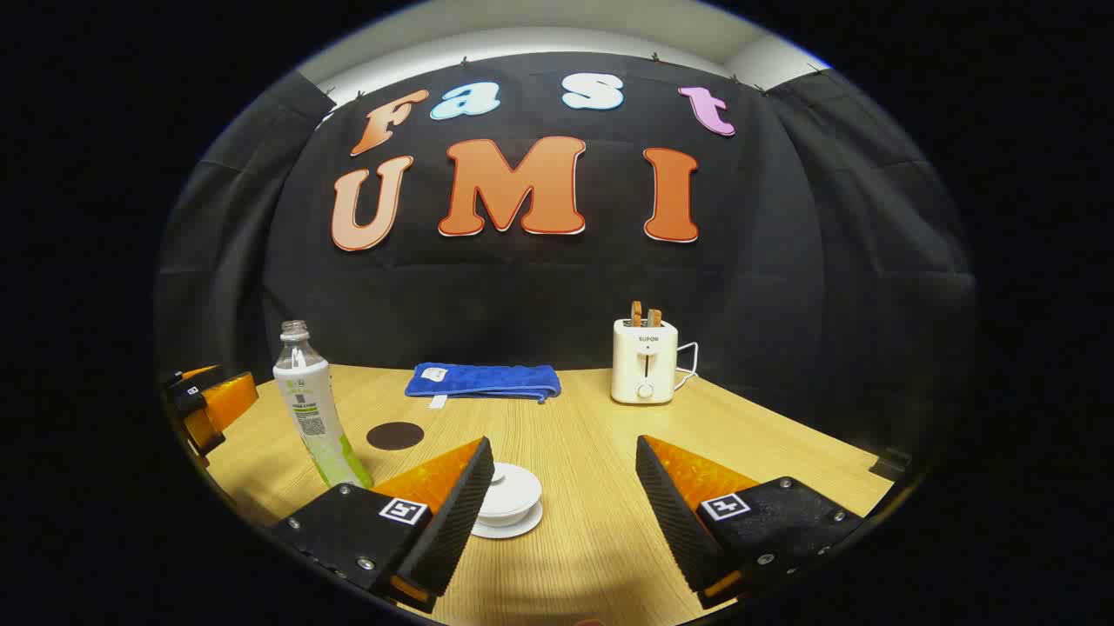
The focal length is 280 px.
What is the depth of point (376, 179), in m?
0.55
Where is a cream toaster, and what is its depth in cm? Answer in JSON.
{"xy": [645, 360], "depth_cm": 47.9}
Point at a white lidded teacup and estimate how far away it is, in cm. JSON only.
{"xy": [507, 496], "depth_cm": 17.0}
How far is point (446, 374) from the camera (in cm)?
57.4
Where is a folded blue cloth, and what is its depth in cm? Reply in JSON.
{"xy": [484, 381], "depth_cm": 55.5}
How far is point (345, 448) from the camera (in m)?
0.17
